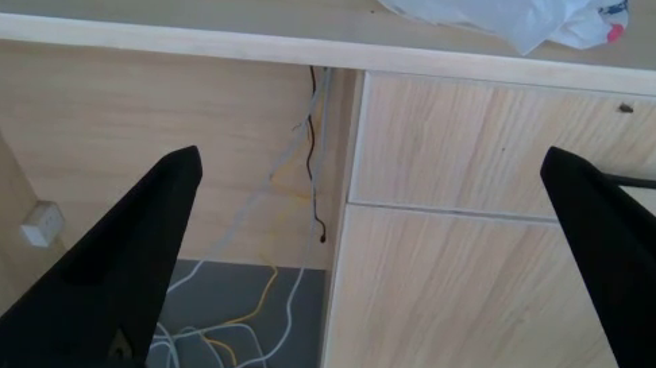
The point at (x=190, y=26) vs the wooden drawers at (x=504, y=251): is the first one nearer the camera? Yes.
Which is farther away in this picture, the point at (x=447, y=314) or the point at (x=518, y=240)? point at (x=447, y=314)
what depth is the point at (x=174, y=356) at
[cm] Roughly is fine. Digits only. 111
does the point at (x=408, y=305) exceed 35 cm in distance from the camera Yes.
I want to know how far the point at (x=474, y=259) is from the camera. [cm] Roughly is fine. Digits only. 43
